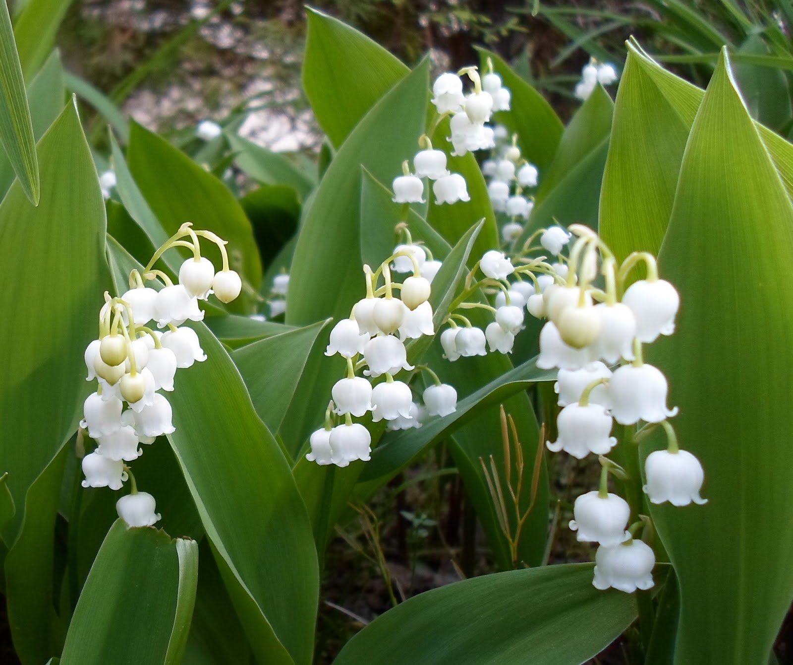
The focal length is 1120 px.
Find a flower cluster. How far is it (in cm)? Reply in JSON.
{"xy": [610, 393], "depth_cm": 14.8}
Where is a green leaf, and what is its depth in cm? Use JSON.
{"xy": [341, 205], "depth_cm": 24.0}
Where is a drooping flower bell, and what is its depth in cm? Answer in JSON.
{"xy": [639, 394], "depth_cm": 14.4}
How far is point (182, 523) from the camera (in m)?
0.196
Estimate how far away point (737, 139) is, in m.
0.161
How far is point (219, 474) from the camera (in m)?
0.181
